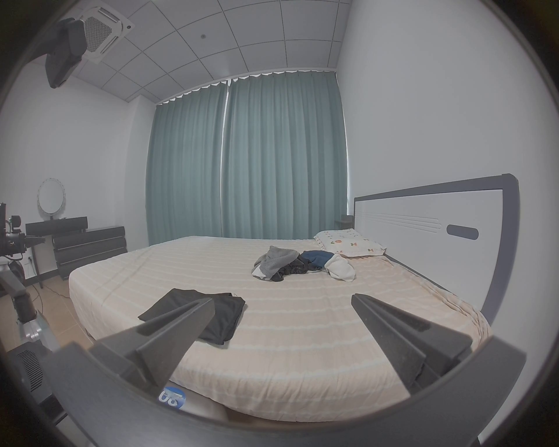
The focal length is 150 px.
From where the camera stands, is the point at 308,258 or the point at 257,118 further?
the point at 257,118

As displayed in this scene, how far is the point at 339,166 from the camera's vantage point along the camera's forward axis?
1817 mm

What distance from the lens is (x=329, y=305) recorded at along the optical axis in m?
0.488

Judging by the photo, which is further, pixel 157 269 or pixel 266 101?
pixel 266 101

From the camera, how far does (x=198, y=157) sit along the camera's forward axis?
199.6 cm

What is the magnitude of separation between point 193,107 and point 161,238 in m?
2.309

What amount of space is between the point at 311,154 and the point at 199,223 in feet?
6.064

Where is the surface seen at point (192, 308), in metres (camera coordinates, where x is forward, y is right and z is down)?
(0.070, -0.047, 0.046)

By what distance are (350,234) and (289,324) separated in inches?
42.57

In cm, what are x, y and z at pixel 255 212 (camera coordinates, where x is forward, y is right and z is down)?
(199.2, -31.4, -15.1)

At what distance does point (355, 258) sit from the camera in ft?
3.082

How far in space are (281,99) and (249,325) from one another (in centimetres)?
249.8

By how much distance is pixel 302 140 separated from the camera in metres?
1.817

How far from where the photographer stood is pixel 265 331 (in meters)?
0.372

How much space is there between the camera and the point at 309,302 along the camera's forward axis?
0.515 m

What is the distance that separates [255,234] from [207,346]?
1.734 metres

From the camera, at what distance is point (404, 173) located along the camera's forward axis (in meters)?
0.722

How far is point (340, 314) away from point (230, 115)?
254.3cm

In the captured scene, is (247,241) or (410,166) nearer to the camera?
(410,166)

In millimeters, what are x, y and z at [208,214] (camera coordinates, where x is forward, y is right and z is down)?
(2063, -1023, -143)

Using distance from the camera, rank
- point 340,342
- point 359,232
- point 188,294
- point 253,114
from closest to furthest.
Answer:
point 340,342
point 188,294
point 359,232
point 253,114

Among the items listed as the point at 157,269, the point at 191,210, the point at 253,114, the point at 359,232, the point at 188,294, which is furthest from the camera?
the point at 191,210

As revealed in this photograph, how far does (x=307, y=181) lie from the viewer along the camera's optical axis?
187.9cm
